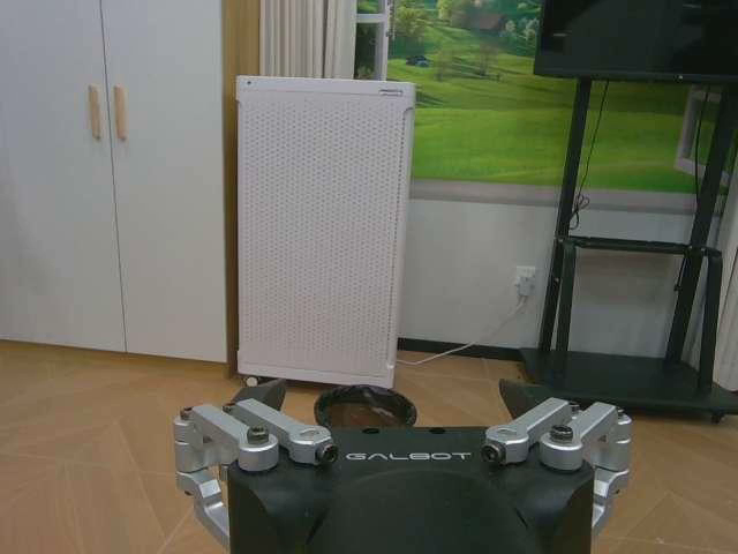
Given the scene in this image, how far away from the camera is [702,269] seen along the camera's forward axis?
179.6 centimetres

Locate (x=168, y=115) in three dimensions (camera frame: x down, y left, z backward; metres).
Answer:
(-0.556, 0.678, -1.501)

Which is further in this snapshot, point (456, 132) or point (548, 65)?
point (456, 132)

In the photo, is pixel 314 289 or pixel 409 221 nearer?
pixel 314 289

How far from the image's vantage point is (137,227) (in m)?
1.603

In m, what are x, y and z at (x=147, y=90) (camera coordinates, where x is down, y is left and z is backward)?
(-0.637, 0.747, -1.492)

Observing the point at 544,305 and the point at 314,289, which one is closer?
the point at 314,289

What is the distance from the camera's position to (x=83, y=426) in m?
1.352

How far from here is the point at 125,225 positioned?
5.268ft

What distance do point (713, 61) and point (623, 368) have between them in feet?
3.706

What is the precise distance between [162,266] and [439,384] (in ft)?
3.725

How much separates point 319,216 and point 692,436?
4.745 feet

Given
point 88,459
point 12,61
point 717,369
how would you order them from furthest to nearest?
point 717,369 > point 12,61 > point 88,459

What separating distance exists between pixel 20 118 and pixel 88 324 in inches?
29.92

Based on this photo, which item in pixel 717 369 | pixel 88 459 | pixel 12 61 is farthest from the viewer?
pixel 717 369

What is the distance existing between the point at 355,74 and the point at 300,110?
578mm

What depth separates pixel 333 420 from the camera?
1114mm

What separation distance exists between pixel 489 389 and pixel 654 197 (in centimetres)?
103.2

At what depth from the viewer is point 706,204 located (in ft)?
5.615

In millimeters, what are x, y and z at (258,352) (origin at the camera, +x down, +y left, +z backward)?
(250, 404, -1619)

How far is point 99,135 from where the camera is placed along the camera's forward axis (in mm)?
1542

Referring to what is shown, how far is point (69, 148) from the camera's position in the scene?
61.59 inches

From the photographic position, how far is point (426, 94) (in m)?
1.852
